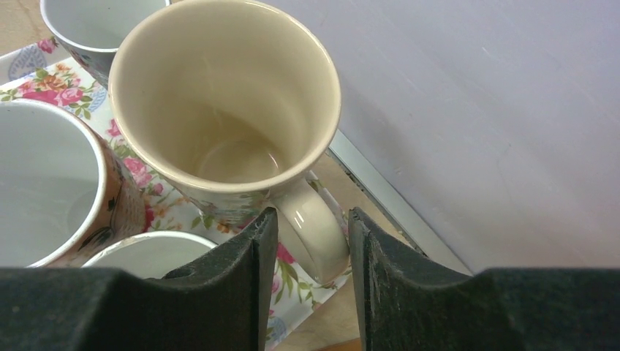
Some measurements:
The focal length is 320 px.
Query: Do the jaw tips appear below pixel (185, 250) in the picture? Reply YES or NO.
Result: NO.
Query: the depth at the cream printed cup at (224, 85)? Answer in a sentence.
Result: The distance from the camera to the cream printed cup at (224, 85) is 0.176 metres.
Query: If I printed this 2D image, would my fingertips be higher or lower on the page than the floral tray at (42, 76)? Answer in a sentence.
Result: In the 2D image, the fingertips appear lower than the floral tray at (42, 76).
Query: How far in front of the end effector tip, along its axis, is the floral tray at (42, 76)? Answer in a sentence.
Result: The approach depth from the fingertips to the floral tray is about 0.143 metres.
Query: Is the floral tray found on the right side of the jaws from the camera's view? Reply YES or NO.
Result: NO.
